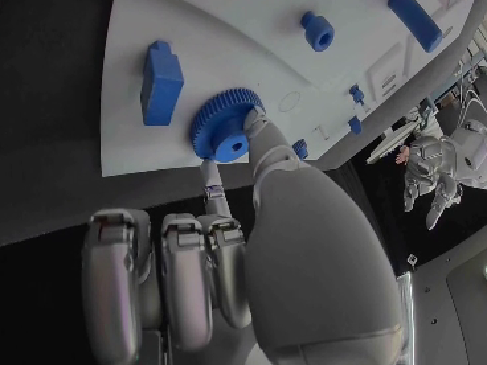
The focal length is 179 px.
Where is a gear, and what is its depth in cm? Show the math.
Location: (224, 124)
Edges: (210, 159), (239, 88)
Size in pixels = sqrt((239 - 210)**2 + (159 - 88)**2) = 77 px
Real size ~ 4.9 cm
Distance = focal length * real size / size in pixels = 179 * 4.9 / 77 = 11.4 cm
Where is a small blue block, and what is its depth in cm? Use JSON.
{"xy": [162, 81], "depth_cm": 5.4}
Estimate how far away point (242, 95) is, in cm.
10.8
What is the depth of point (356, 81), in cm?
17.0
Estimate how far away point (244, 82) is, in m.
0.11
